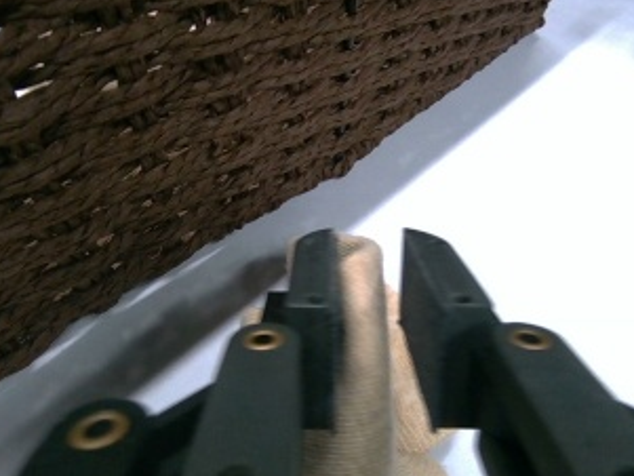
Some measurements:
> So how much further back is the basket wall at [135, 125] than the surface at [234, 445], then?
5.9 cm
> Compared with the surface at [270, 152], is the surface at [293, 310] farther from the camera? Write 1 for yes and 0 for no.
0
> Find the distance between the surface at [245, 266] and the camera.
16.3 cm
